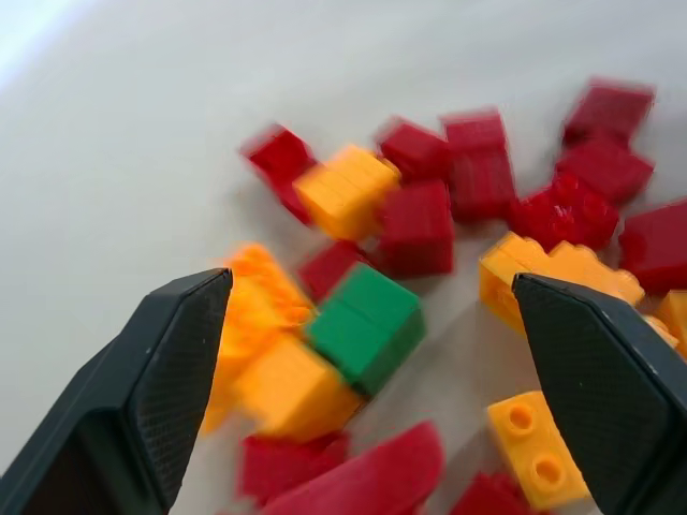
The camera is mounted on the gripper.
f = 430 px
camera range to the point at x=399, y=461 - 12.4 centimeters
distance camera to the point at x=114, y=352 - 6.4 centimeters
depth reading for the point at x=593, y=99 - 20.2 centimeters
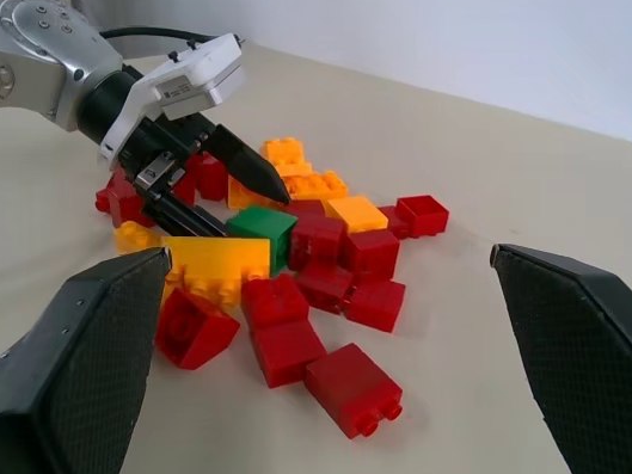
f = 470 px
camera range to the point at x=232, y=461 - 20.1 centimeters
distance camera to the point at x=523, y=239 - 37.8 centimeters
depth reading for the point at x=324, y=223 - 31.7 centimeters
